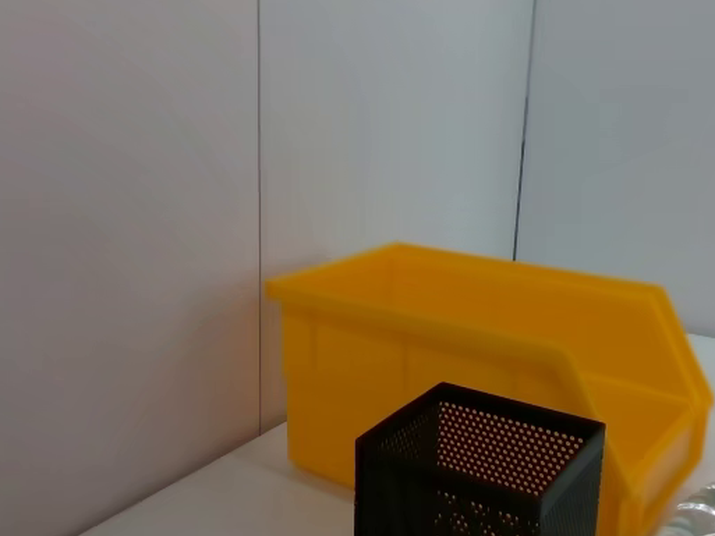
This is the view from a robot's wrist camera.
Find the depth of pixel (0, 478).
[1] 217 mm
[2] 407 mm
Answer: 2
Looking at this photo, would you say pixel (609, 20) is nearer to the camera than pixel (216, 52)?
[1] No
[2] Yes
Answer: 1
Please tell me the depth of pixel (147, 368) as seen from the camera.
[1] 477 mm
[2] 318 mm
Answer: 1
